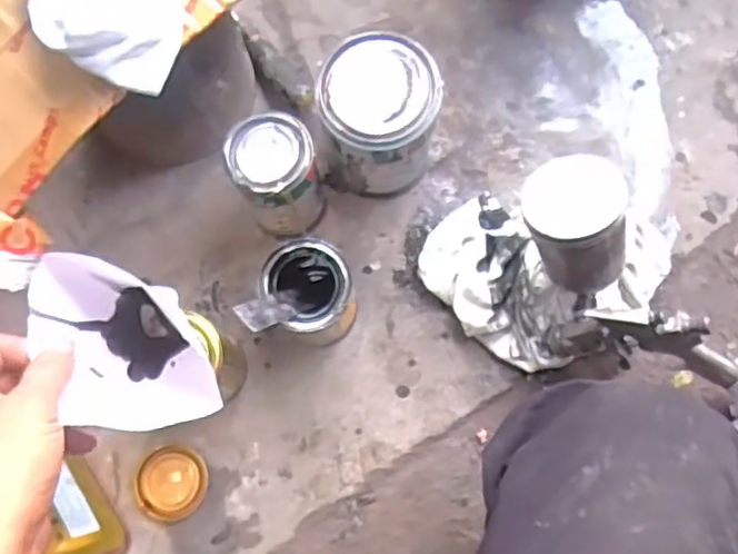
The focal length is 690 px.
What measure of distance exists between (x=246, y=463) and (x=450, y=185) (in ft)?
1.087

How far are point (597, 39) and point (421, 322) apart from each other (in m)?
0.348

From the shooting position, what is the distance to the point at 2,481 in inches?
13.15

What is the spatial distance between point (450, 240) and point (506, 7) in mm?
285

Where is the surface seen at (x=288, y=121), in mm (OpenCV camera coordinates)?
(-66, -126, 564)

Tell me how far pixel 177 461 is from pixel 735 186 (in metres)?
0.597

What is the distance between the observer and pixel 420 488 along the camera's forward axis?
640mm

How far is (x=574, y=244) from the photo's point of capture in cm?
53.6

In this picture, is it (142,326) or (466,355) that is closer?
(142,326)

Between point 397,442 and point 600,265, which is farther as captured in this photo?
point 397,442

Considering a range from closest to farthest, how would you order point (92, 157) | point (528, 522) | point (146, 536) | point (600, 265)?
point (528, 522) < point (600, 265) < point (146, 536) < point (92, 157)

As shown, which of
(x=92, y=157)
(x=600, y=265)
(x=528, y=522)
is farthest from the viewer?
(x=92, y=157)

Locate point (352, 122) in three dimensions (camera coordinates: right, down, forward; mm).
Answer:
(-13, -126, 566)

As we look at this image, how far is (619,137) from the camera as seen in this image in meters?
0.692

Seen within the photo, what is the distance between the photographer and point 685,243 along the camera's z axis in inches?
26.70

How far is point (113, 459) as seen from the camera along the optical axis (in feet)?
2.080

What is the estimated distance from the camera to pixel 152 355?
17.47 inches

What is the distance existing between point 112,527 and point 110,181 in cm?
32.8

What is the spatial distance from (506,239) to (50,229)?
1.437ft

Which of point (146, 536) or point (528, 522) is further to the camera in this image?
point (146, 536)

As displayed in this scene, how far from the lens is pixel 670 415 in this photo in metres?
0.450

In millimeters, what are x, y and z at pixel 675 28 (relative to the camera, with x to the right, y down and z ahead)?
(320, -259, 724)

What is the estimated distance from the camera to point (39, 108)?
19.43 inches
